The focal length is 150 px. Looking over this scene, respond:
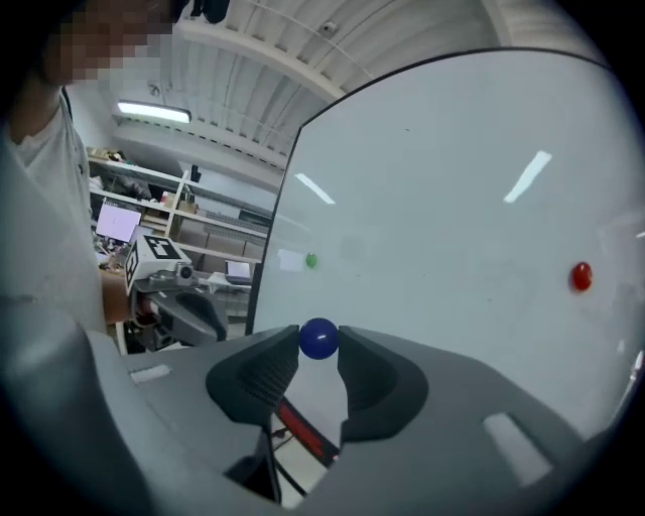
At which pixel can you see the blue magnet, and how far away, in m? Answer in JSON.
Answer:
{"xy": [317, 339], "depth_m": 0.104}

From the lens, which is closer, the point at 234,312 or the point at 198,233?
the point at 234,312

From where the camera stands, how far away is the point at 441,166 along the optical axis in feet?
0.545

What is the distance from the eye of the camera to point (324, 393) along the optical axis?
230 mm

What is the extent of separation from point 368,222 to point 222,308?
0.255 metres

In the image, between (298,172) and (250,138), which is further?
(250,138)

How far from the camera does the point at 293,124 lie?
5.055 ft

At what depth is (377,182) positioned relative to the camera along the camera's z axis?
23.9cm

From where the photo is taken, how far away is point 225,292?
178.0cm

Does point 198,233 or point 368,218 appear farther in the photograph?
point 198,233

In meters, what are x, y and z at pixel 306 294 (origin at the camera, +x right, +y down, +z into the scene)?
(-0.032, 0.082, 0.311)

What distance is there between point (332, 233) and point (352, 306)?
0.463 feet

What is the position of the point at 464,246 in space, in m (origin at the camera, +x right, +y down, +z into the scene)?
(0.165, -0.011, 0.140)

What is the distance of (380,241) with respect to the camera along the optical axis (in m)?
0.220

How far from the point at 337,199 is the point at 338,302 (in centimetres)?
20.2

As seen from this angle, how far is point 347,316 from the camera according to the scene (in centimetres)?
23.4

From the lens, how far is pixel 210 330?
0.128 m

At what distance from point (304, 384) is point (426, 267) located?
32.5cm
